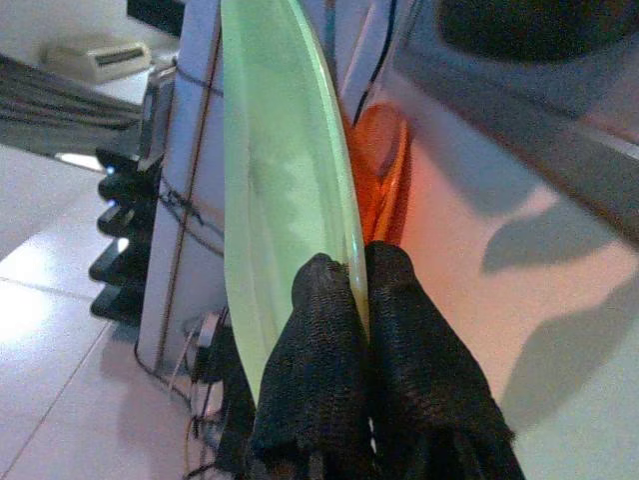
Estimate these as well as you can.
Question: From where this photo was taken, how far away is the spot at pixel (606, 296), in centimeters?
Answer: 10.6

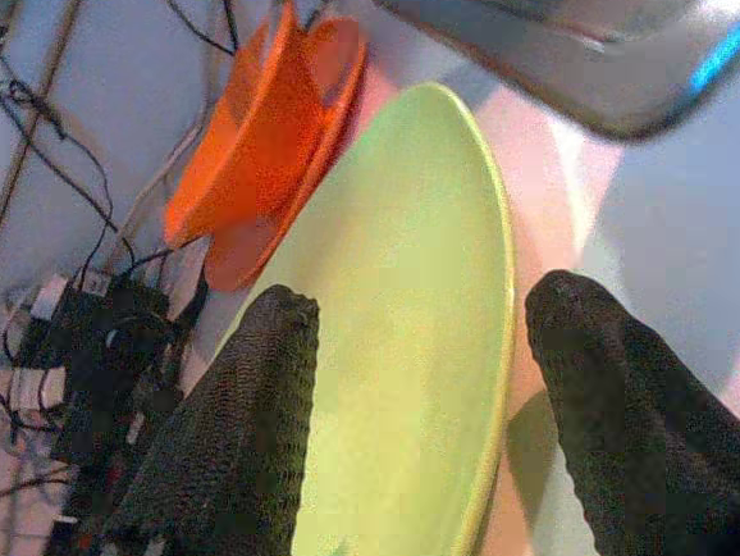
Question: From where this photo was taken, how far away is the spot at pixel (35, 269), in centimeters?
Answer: 60.7

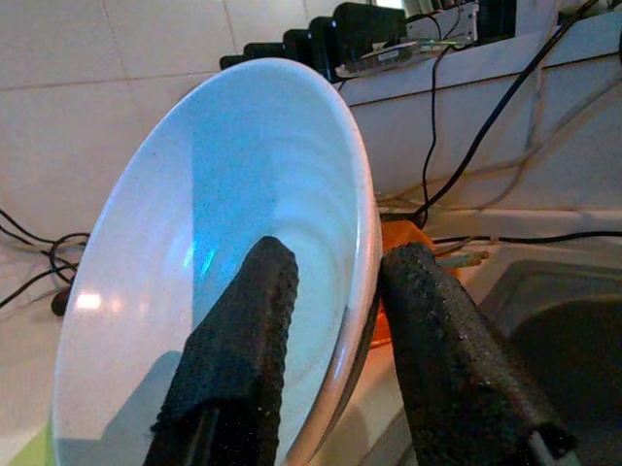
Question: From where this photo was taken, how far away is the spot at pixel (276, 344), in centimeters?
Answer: 6.8

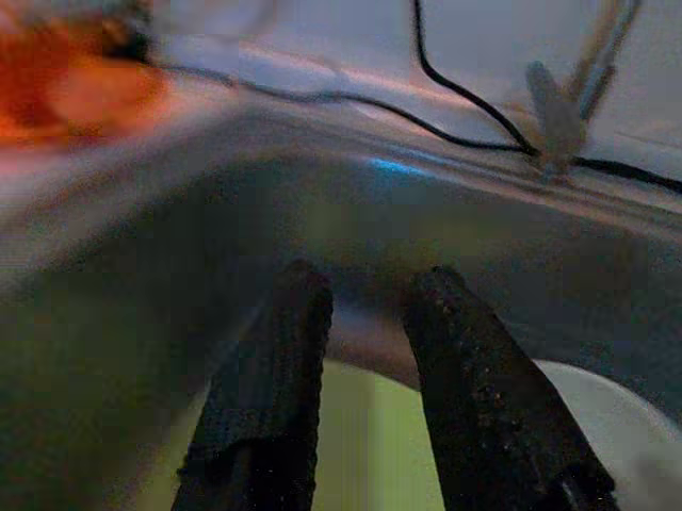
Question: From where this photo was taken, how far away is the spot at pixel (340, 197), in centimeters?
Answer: 32.5

